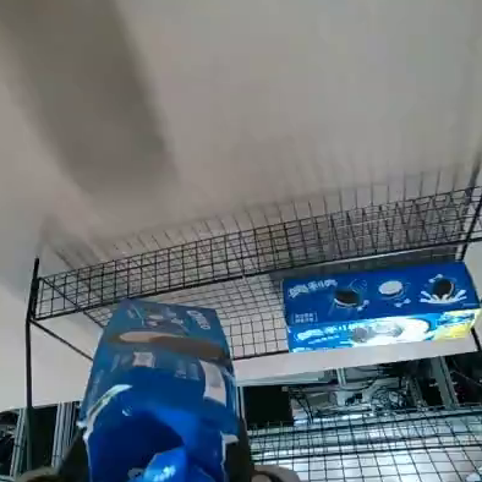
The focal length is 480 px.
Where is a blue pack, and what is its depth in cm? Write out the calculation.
Location: (159, 394)
Edges: (80, 408), (235, 390)
Apparent size = √((235 - 80)² + (408 - 390)²) = 156 px
Real size ≈ 5.0 cm
Distance from the camera = focal length · real size / apparent size = 480 · 5.0 / 156 = 15.4 cm
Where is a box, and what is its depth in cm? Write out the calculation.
Location: (417, 302)
Edges: (285, 316), (477, 297)
Apparent size = √((477 - 285)² + (316 - 297)²) = 193 px
Real size ≈ 17.1 cm
Distance from the camera = focal length · real size / apparent size = 480 · 17.1 / 193 = 42.5 cm
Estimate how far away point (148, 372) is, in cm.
15.3
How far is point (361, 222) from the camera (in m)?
0.411
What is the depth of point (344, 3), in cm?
24.9
